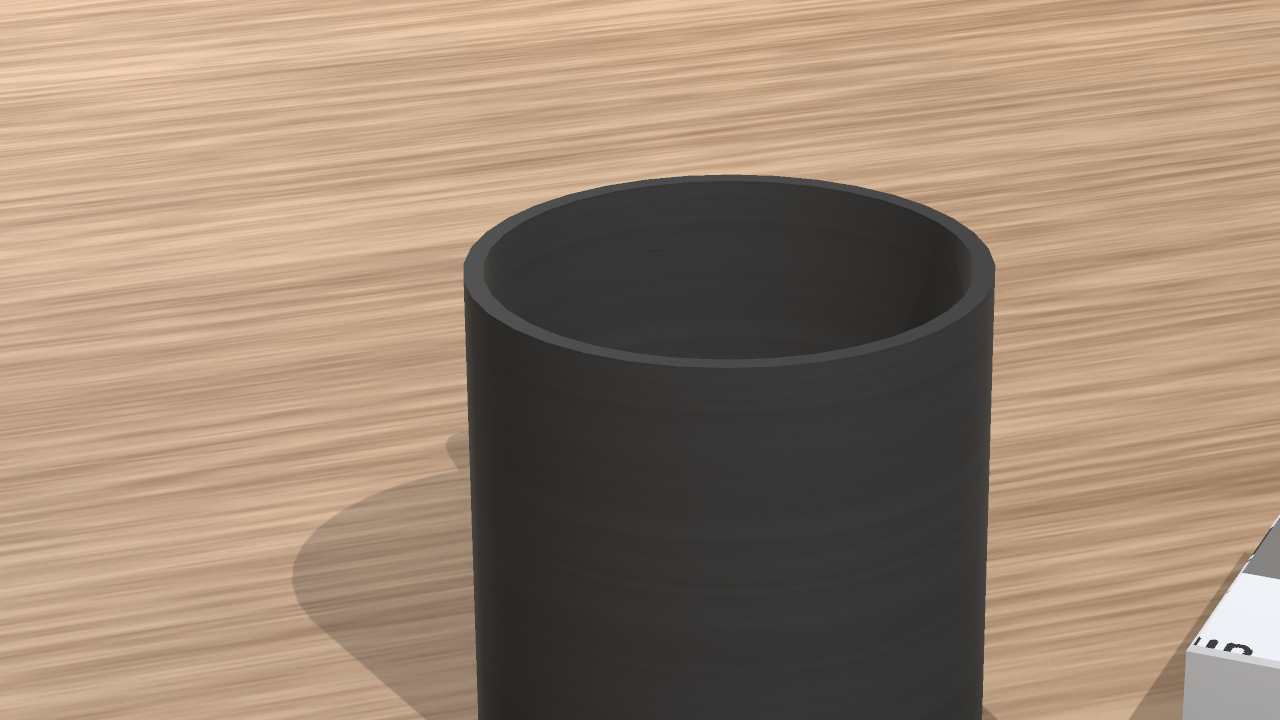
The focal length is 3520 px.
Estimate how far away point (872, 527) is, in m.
0.503
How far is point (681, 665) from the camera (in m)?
0.507
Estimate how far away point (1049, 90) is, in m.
0.843
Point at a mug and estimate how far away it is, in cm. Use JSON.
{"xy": [732, 469], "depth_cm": 49.4}
